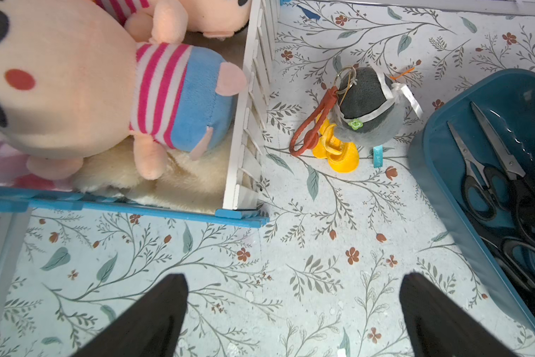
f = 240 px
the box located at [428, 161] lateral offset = right 13 cm
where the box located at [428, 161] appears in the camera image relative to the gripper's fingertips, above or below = above
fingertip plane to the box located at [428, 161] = 14 cm
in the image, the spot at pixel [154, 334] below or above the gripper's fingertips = below
